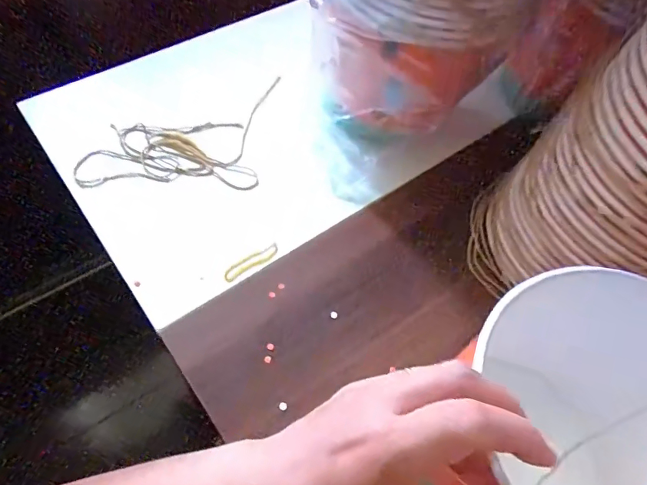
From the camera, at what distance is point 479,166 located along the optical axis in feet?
1.63

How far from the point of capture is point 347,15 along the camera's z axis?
369 millimetres

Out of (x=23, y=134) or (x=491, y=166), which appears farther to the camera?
(x=491, y=166)

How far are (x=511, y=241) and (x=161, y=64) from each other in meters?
0.41

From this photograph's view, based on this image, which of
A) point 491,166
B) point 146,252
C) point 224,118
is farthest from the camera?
point 224,118

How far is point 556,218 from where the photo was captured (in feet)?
1.23

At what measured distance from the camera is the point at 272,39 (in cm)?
57.1

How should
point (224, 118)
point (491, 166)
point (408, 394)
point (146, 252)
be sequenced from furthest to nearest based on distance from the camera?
point (224, 118) → point (491, 166) → point (146, 252) → point (408, 394)

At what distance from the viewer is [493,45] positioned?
37.3cm

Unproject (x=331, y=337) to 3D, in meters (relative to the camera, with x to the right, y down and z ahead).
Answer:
(0.005, 0.076, 0.378)

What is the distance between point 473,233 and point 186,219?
0.869 ft

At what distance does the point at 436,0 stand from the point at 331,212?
0.19 m

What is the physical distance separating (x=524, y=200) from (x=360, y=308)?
0.526 feet

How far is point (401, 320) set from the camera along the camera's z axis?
39.3 centimetres

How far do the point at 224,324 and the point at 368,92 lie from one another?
23.1 centimetres

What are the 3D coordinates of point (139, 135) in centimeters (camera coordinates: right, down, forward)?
(-18.4, -10.7, 44.5)

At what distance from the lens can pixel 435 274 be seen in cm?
41.8

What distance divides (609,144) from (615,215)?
4.7 centimetres

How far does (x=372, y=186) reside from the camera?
460 mm

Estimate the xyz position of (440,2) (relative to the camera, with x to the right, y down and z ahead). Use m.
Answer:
(0.079, -0.165, 0.331)

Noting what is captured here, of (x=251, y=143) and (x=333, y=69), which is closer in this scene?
(x=333, y=69)

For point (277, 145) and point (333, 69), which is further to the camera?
point (277, 145)

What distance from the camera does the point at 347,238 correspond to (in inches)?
16.76
